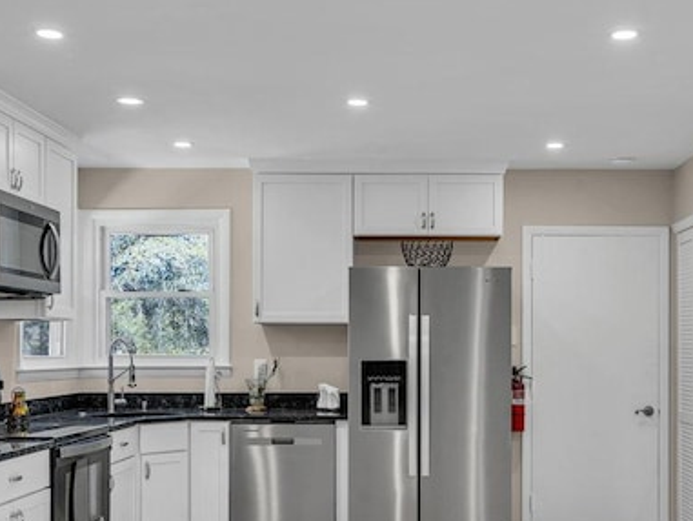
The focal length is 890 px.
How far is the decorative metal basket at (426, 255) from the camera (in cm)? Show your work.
Edges: (401, 253), (453, 253)
Physical size ~ 32.5 cm
Size in the image = 453 - 401 = 52 px
Depth = focal length * physical size / size in the image = 890 * 32.5 / 52 = 556.2 cm
